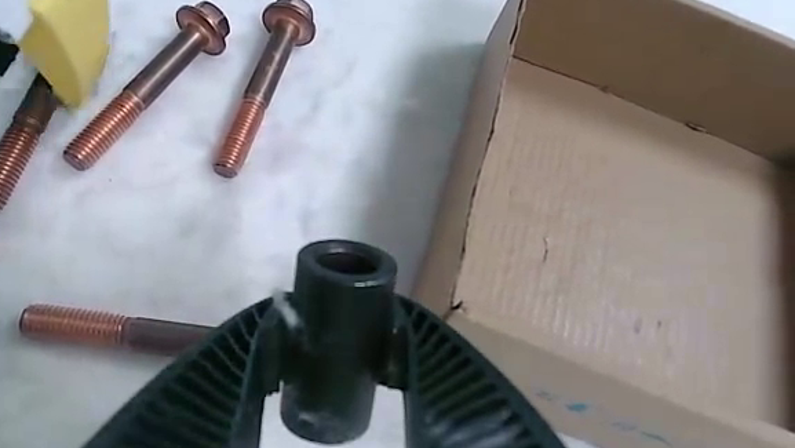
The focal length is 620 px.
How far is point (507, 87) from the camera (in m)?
0.261
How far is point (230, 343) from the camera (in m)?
0.115
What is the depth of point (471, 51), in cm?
27.3
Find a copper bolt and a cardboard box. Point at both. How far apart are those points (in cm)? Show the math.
Copper bolt: at (203, 24), depth ≈ 22.9 cm
Cardboard box: at (612, 251), depth ≈ 23.4 cm
Offset in the image plane ≈ 17.4 cm
Depth offset = 23.4 − 22.9 = 0.5 cm
Total distance = √(offset in the image plane² + depth offset²) = √(17.4² + 0.5²) = 17.4 cm
